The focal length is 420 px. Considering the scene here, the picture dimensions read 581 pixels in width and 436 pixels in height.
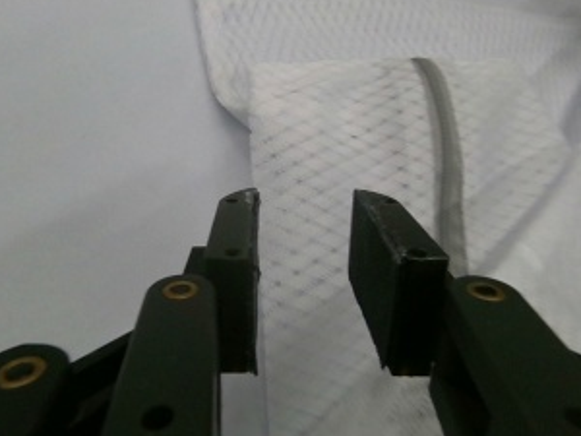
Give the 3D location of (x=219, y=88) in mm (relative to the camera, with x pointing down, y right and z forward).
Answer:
(-54, -30, 174)

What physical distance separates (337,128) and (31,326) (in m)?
0.133

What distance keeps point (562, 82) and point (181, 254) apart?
252 mm

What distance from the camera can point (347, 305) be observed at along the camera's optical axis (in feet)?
0.520

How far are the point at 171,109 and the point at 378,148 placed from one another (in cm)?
8.7

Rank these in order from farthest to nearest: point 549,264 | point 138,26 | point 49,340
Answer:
point 549,264 → point 138,26 → point 49,340

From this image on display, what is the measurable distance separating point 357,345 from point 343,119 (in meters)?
0.092

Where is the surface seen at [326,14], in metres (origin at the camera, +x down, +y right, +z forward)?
(-0.103, 0.018, 0.213)

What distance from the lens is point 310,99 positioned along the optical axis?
0.180 metres

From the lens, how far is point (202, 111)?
0.168 m

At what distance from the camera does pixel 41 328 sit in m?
0.122

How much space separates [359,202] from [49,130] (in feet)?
0.372

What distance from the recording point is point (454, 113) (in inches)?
7.98

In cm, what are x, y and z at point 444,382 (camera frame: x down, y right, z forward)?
(2.9, 2.7, 7.7)

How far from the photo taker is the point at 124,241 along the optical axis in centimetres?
14.0

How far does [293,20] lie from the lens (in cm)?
20.4

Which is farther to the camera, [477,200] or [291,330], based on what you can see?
[477,200]

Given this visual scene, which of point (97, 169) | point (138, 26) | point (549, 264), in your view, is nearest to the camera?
point (97, 169)

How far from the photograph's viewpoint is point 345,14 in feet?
0.716

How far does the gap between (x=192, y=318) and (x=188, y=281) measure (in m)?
0.010

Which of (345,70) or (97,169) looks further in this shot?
(345,70)

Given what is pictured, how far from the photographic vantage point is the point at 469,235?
7.47 inches

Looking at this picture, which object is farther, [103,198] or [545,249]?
[545,249]
